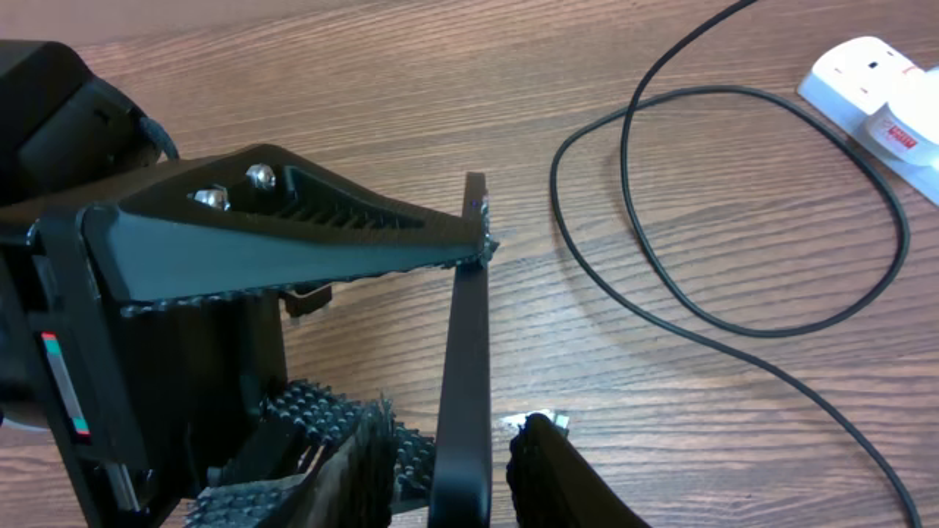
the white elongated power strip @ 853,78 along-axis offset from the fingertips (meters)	0.293
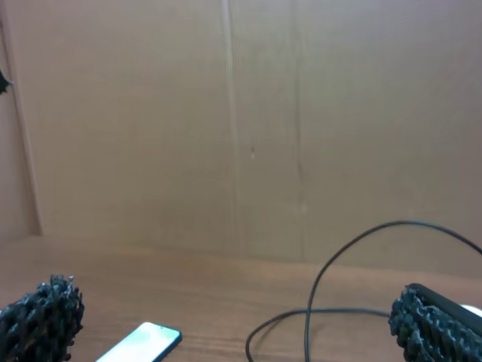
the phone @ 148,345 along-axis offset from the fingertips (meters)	0.237
